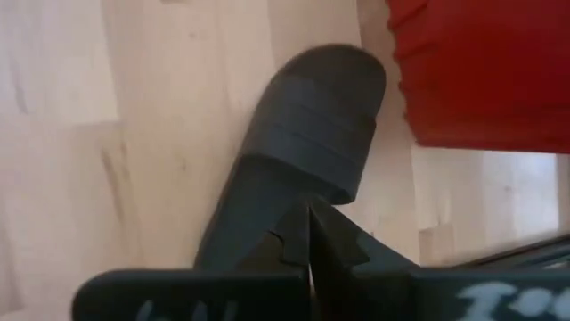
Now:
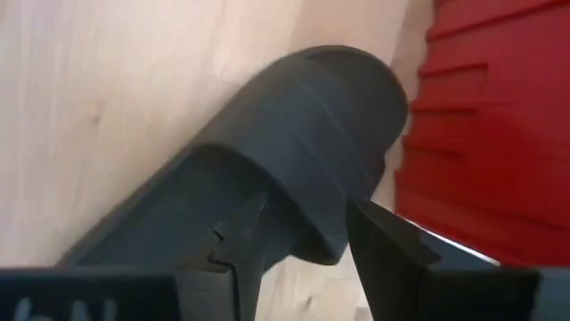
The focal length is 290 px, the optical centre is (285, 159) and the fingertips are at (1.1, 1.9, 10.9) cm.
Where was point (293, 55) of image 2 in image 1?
[279, 72]
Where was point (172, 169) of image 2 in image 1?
[232, 178]
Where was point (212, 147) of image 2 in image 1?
[247, 156]
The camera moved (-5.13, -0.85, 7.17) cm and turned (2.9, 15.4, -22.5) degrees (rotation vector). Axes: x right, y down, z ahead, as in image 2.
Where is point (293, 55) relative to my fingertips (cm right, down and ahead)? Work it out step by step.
Match in image 1: (279, 72)
Lens distortion: small
With the camera's turn undone = (279, 72) rotated by (-2.9, -15.4, 22.5) degrees = (234, 75)
Disparity in x = 234 − 293 = -59 px
Pixels from centre = 234 − 285 = -51 px
Depth = (focal length × move right − pixels from centre × move ahead) / disparity = (290 × (-5.13) − (-51) × 7.17) / (-59) = (-1487.7 − (-365.67)) / (-59) = -1122.03 / (-59) = 19.0 cm
Right of the camera = (x − centre x) × depth / focal length = (293 − 285) × 19.0 / 290 = 0.5 cm
Down from the camera = (y − centre y) × depth / focal length = (55 − 159) × 19.0 / 290 = -6.8 cm
From the fingertips = (right, down, depth) − fingertips = (0.5, -6.8, 19.0) − (1.1, 1.9, 10.9) = (-0.6, -8.7, 8.1) cm
Is that point where the fingertips would close? no
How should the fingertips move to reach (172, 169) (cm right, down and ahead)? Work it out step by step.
Match in image 1: (232, 178)
Lens distortion: small
With the camera's turn undone = (232, 178) rotated by (-2.9, -15.4, 22.5) degrees = (140, 155)
Disparity in x = 140 − 172 = -32 px
Pixels from centre = 140 − 285 = -145 px
Depth = (focal length × move right − pixels from centre × move ahead) / disparity = (290 × (-5.13) − (-145) × 7.17) / (-32) = (-1487.7 − (-1039.65)) / (-32) = -448.05 / (-32) = 14.0 cm
Right of the camera = (x − centre x) × depth / focal length = (172 − 285) × 14.0 / 290 = -5.5 cm
Down from the camera = (y − centre y) × depth / focal length = (169 − 159) × 14.0 / 290 = 0.5 cm
From the fingertips = (right, down, depth) − fingertips = (-5.5, 0.5, 14.0) − (1.1, 1.9, 10.9) = (-6.6, -1.4, 3.1) cm
Is that point where the fingertips would close? no
